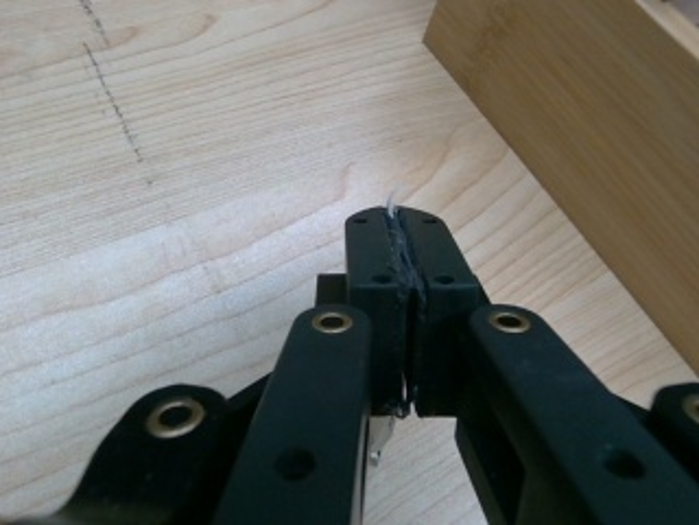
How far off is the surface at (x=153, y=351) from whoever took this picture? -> The depth is 5 in.
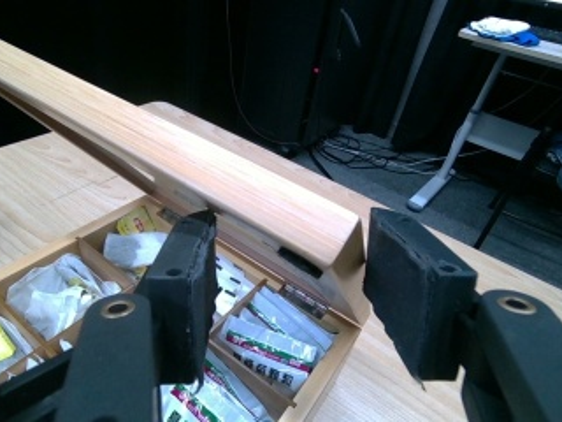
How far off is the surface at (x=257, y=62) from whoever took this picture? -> The depth is 65 in.
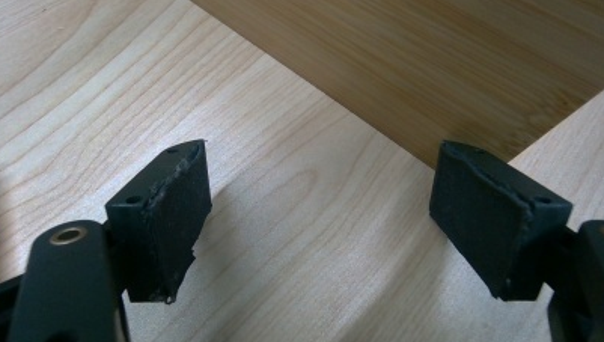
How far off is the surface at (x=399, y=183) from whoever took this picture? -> The depth is 4 in.
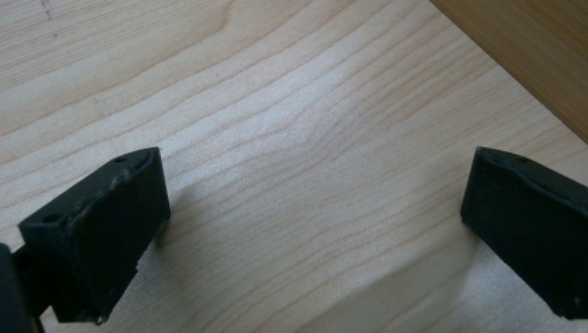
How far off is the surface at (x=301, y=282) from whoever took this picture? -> The depth is 3 in.
